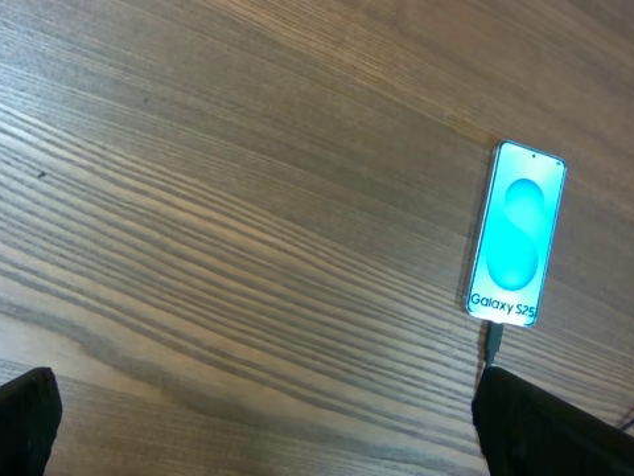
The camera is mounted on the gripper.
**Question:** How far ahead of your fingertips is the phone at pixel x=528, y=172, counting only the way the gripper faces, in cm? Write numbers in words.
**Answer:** twenty-seven centimetres

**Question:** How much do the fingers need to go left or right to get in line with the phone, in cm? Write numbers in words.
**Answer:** right twenty-two centimetres

